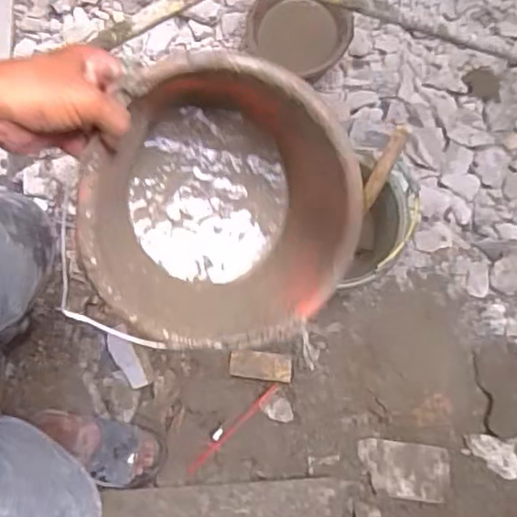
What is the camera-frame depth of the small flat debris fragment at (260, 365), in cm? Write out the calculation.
Edge pixels: (228, 363), (292, 370)
Real size across the line of sight ≈ 13.9 cm
Size in the image = sqrt((292 - 228)^2 + (370 - 363)^2) = 64 px
Focal length ≈ 630 px
Depth = focal length * real size / size in the image = 630 * 13.9 / 64 = 136.8 cm
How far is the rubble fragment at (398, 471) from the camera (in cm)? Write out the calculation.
Edge pixels: (358, 459), (450, 471)
Real size across the line of sight ≈ 18.6 cm
Size in the image = sqrt((450 - 358)^2 + (471 - 459)^2) = 93 px
Depth = focal length * real size / size in the image = 630 * 18.6 / 93 = 126.0 cm
